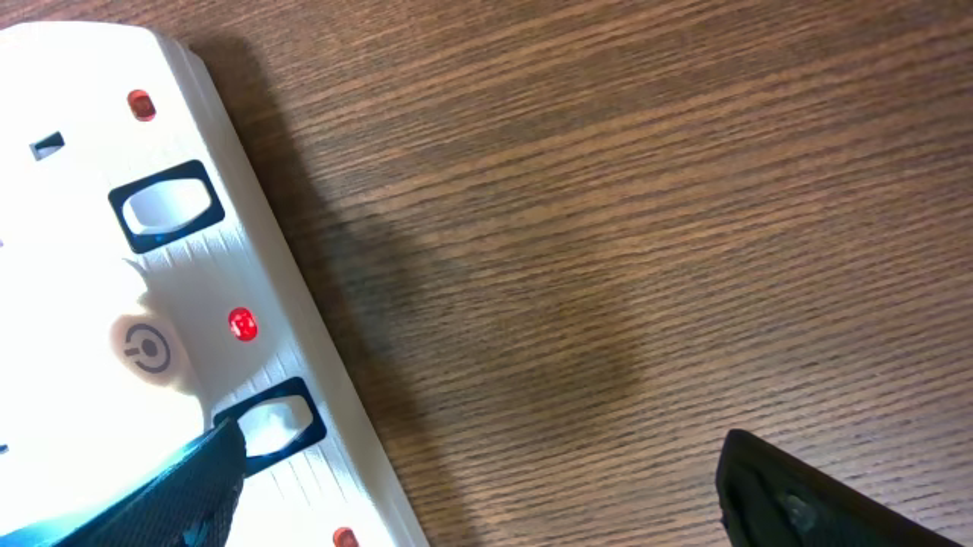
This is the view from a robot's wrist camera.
how far from the small red light at (240, 318) are the gripper tips right now
Round it. Tell me briefly.
It measures 6 centimeters.

